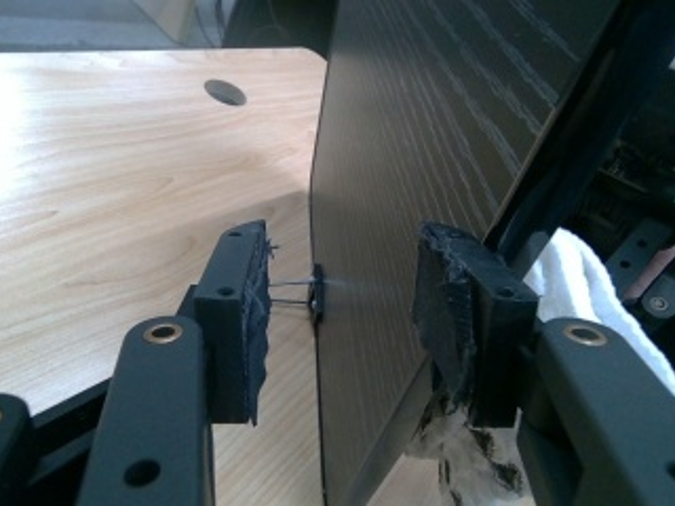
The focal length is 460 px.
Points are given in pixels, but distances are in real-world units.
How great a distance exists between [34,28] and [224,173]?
1.616 m

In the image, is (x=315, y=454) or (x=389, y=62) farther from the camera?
(x=315, y=454)

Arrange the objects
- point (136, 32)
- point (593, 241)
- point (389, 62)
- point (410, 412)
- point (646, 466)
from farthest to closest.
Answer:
point (136, 32) > point (389, 62) > point (593, 241) > point (410, 412) > point (646, 466)

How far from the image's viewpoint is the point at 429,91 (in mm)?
150

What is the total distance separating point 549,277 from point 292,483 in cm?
21.6

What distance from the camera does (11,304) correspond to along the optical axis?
0.241 m

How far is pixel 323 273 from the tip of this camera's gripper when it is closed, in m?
0.216

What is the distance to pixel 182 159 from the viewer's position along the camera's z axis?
1.291 ft

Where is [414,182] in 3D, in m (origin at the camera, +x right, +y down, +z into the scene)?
(0.026, -0.024, 0.162)

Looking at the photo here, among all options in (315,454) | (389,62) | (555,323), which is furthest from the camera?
(315,454)

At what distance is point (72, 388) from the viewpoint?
0.230 m

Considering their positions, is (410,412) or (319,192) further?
(319,192)

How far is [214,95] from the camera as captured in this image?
488mm

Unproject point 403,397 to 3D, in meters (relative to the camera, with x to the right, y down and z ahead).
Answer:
(0.020, 0.045, 0.146)

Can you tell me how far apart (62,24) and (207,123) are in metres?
1.604

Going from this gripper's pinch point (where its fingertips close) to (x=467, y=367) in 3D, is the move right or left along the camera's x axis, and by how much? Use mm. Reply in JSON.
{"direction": "right", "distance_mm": 22}

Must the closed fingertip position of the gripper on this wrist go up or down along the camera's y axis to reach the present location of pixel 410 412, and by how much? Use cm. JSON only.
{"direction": "down", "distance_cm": 4.8}

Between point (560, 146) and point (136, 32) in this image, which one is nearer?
point (560, 146)

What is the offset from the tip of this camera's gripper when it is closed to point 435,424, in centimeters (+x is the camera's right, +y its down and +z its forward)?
(2.8, 4.7, 2.1)

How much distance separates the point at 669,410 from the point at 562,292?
0.112 ft

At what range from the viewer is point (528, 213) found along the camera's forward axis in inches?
3.34

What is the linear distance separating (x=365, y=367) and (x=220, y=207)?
22.5 centimetres

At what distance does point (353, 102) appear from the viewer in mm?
274

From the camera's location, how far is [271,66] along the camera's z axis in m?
0.600

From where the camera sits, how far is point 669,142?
15.4cm

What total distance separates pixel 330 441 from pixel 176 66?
1.401 feet

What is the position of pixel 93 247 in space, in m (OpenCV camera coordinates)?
(-0.162, -0.004, 0.291)
